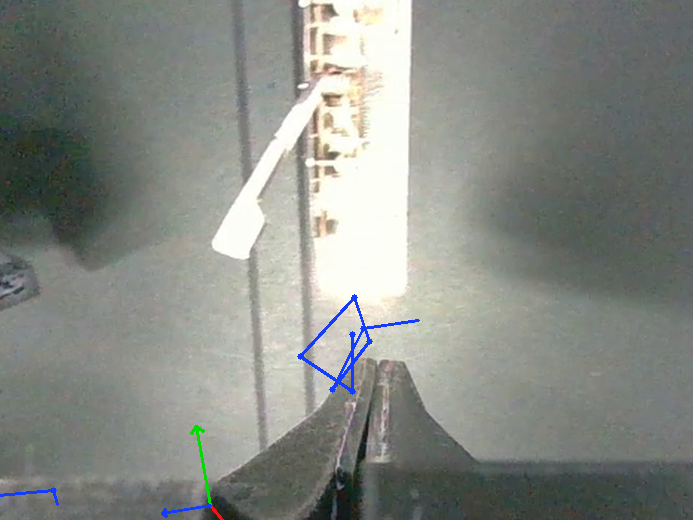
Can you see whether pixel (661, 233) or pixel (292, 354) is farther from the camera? pixel (292, 354)
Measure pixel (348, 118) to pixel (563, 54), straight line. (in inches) 2.7
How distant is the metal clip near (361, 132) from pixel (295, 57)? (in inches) 1.3
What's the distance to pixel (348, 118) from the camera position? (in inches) 8.1
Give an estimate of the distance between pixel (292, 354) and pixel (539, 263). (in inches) 3.8
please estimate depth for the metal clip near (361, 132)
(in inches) 8.2
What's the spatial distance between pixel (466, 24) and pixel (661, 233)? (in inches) 3.4
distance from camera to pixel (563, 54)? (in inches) 7.4
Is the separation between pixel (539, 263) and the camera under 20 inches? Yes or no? yes
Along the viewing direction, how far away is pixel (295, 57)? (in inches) 8.3
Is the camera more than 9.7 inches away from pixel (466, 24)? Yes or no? no
